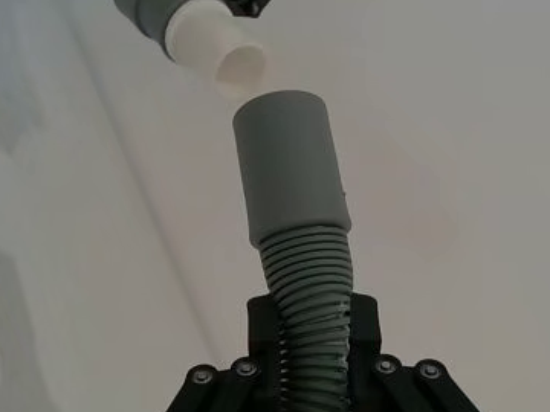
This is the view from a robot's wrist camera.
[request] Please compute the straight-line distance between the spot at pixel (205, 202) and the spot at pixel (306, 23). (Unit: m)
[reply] They're about 0.240 m apart.
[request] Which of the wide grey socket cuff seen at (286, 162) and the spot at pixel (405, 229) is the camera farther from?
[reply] The spot at pixel (405, 229) is deeper.
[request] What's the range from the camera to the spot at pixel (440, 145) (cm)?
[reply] Looks like 62.9 cm.
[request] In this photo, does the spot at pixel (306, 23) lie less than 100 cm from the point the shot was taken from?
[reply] yes
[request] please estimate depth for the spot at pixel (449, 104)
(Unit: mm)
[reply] 664 mm or so.
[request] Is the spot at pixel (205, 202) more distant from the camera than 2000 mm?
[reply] no
